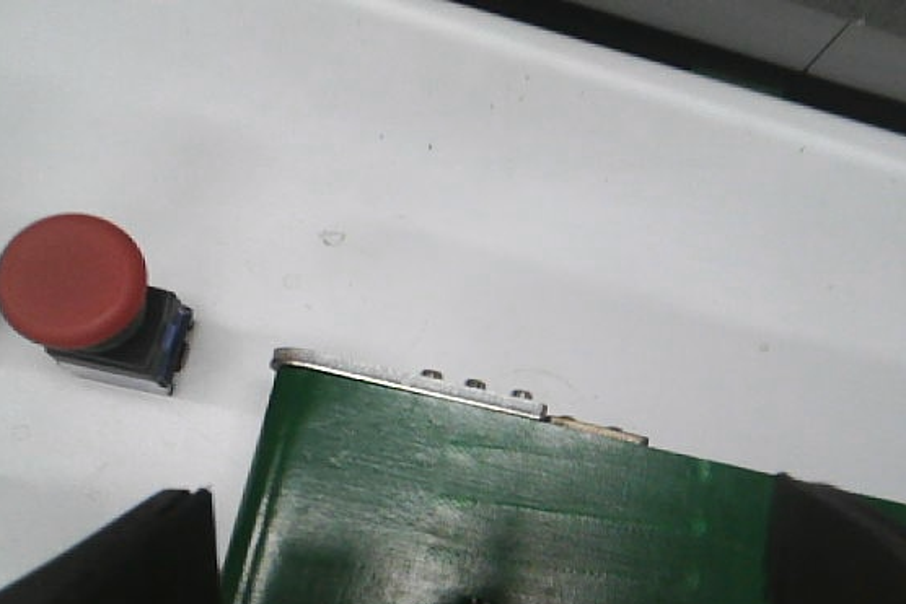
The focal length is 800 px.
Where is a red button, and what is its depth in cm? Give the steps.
Position in the image: (72, 269)
Opposite edges: (70, 214), (70, 349)
Span in the image = 349 - 214 = 135 px
True span: about 3.8 cm
Distance from the camera = focal length * true span / span in the image = 800 * 3.8 / 135 = 22.5 cm
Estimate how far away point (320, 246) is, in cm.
30.8
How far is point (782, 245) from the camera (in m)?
0.35
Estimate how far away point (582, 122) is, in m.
0.34
